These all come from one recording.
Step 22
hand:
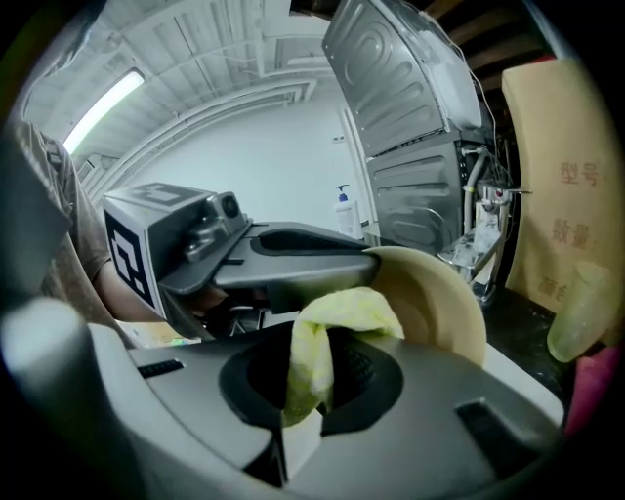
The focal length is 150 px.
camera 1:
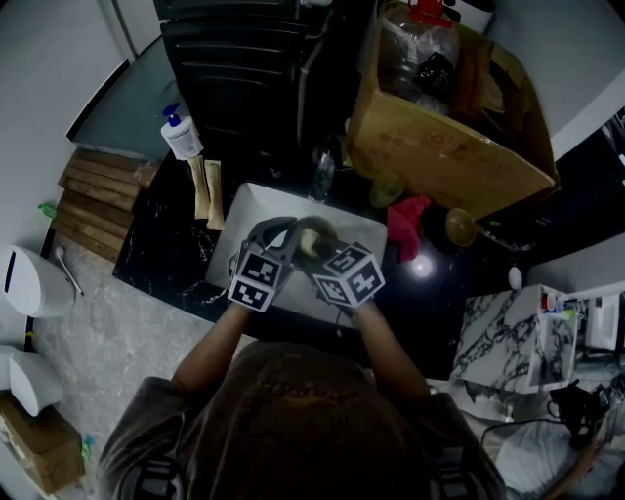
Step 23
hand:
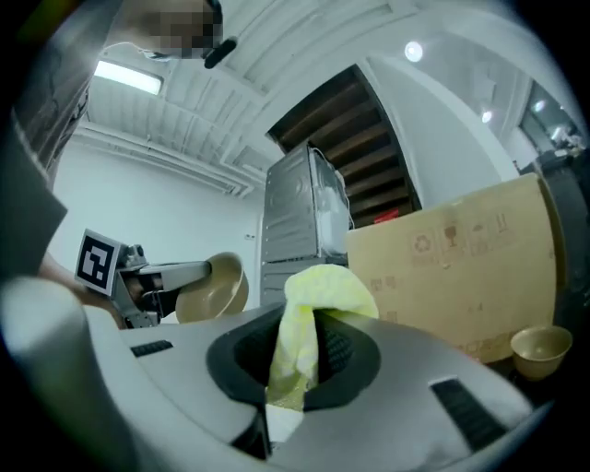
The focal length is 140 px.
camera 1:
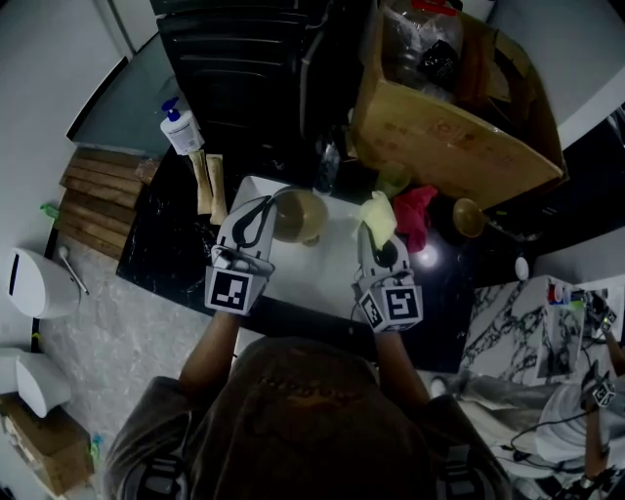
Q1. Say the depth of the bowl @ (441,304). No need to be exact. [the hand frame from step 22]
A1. 9cm

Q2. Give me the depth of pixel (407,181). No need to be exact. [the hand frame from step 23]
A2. 133cm

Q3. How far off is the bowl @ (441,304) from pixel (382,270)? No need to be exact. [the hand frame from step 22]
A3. 5cm

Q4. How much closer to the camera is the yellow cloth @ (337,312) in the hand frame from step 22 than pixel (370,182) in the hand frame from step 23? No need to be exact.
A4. 149cm

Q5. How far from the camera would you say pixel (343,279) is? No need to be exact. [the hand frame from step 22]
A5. 10cm

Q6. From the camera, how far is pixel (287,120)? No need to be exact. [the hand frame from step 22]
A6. 171cm

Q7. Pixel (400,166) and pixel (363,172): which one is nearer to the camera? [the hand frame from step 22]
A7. Pixel (400,166)

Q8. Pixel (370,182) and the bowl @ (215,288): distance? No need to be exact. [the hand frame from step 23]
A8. 186cm

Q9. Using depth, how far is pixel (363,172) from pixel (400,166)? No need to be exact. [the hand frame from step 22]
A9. 188cm

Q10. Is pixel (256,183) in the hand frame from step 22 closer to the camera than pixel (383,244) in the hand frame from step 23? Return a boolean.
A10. False

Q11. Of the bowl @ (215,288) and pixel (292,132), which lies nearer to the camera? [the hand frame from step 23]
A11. The bowl @ (215,288)

